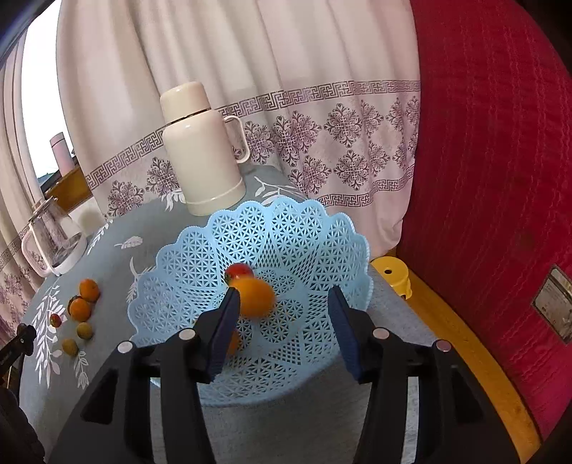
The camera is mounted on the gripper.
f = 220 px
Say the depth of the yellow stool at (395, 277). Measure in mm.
around 887mm
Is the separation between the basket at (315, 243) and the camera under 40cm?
yes
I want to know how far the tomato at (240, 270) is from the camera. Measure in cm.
around 21.7cm
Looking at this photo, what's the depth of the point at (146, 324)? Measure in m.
around 0.155m
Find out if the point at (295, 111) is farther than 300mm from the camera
yes
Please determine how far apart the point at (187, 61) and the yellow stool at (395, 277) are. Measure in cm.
around 111.8cm
